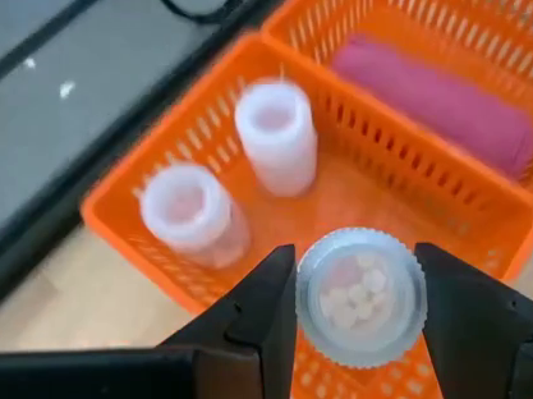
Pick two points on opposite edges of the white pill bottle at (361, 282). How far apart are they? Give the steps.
Actual size ≈ 3.1 cm
Opposite edges: (361, 228), (361, 367)
Size in pixels = 367 - 228 = 139 px
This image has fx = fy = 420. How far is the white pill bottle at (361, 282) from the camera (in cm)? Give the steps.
Depth = focal length · actual size / size in pixels = 420 · 3.1 / 139 = 9.4 cm
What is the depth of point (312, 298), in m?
0.094
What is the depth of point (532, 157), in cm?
20.7
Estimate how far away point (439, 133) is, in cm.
19.8
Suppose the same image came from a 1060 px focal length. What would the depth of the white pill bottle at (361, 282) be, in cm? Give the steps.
Depth = focal length · actual size / size in pixels = 1060 · 3.1 / 139 = 23.6 cm
